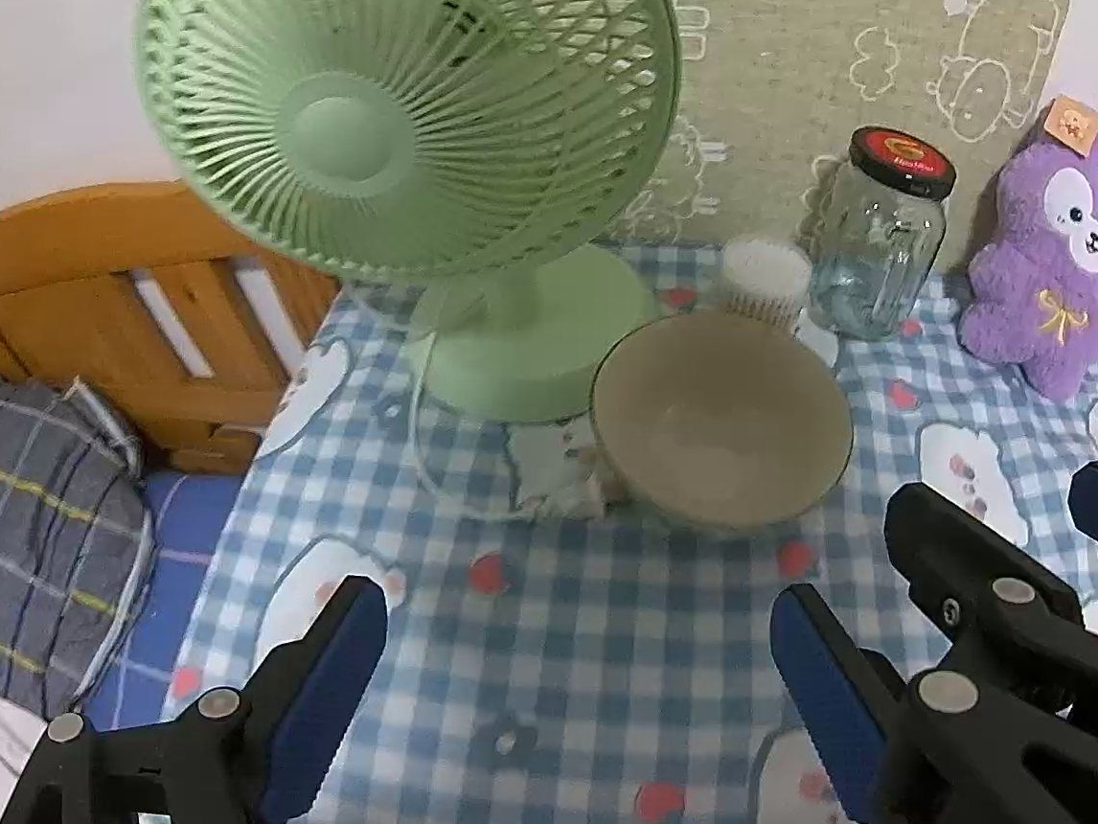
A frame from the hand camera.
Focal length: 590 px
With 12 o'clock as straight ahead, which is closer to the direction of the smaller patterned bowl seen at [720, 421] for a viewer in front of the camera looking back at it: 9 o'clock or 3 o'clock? 9 o'clock
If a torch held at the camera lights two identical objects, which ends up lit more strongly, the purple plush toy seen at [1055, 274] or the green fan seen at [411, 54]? The green fan
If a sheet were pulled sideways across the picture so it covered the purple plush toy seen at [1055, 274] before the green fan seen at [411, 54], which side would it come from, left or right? Right
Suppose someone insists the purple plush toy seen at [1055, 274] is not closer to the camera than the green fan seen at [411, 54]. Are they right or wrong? Right
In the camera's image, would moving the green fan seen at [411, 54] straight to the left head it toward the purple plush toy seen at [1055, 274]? No
